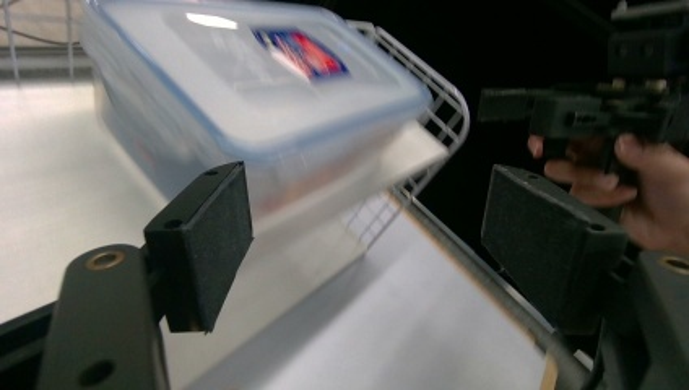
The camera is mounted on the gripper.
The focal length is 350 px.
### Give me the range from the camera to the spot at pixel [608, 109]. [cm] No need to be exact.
22

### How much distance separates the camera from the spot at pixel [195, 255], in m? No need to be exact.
0.07

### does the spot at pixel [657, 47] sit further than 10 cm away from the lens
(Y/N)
Y

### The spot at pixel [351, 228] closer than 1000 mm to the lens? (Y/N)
Y

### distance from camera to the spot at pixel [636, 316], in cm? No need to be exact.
7

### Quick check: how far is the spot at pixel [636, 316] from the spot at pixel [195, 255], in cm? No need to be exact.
9

